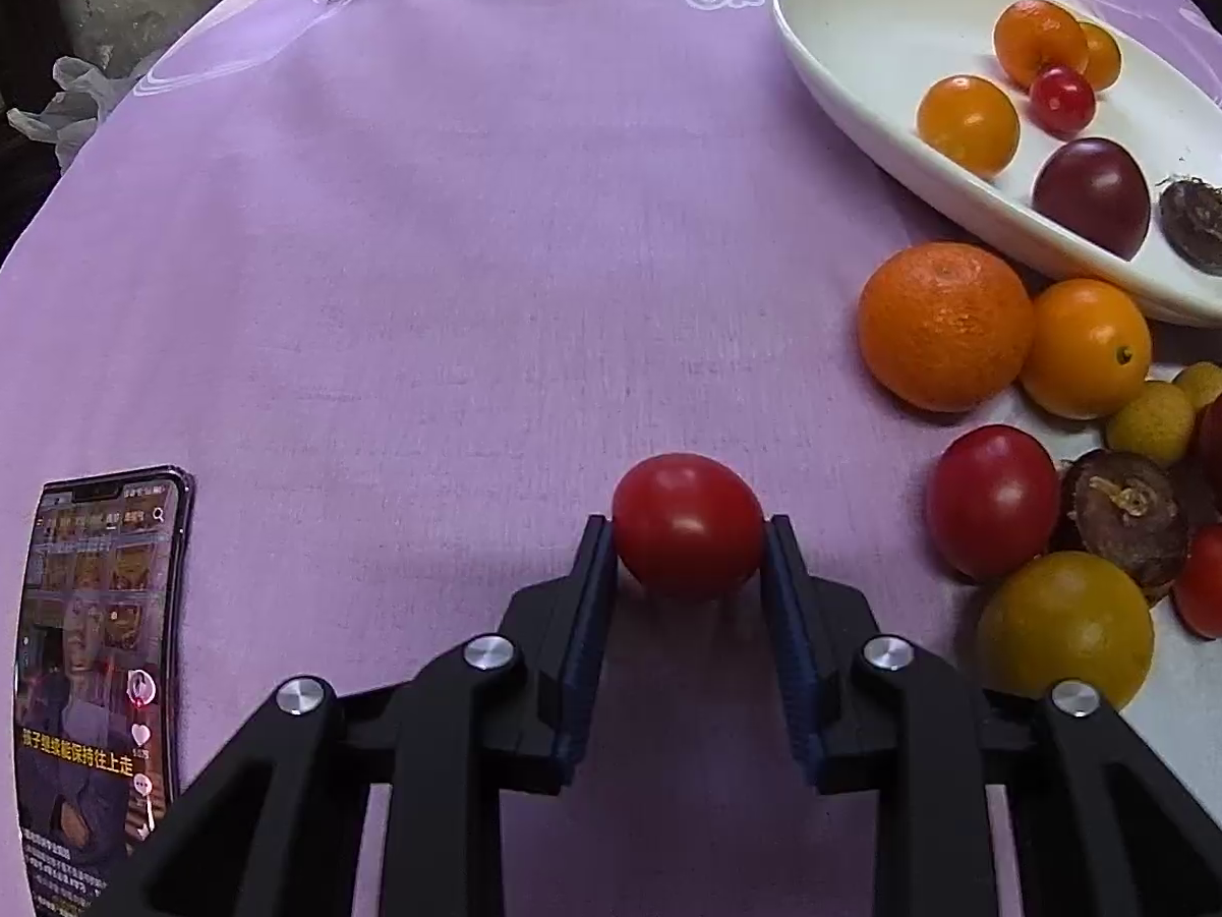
Working leftmost-first in the camera view, which should be grasped before the other, the tomato at (686, 518) or the dark rough fruit at (1206, 228)?
the tomato
If the dark rough fruit at (1206, 228) were picked up and set down right beside the tomato at (686, 518), would it have moved mostly toward the camera or away from the camera?
toward the camera
Would a small pan to the left move the dark rough fruit at (1206, 228) closer to the edge of the picture?
yes
First claim: the dark rough fruit at (1206, 228) is not nearer the camera than the tomato at (686, 518). Second claim: the tomato at (686, 518) is not nearer the camera than the dark rough fruit at (1206, 228). Which is accurate, the second claim or the first claim?
the first claim
